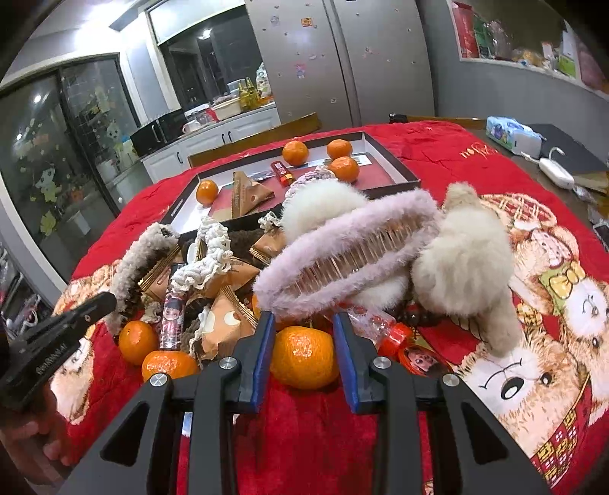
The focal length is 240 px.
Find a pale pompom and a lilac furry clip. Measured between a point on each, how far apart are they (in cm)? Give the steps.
Pale pompom: at (468, 263), depth ≈ 9.2 cm
Lilac furry clip: at (343, 248), depth ≈ 12.8 cm
Difference across the image ≈ 5.8 cm
Depth difference = 12.8 - 9.2 = 3.6 cm
Distance = √(difference across the image² + depth difference²) = √(5.8² + 3.6²) = 6.8 cm
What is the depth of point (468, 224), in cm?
9.8
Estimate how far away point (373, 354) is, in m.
0.084
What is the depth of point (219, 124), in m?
1.490
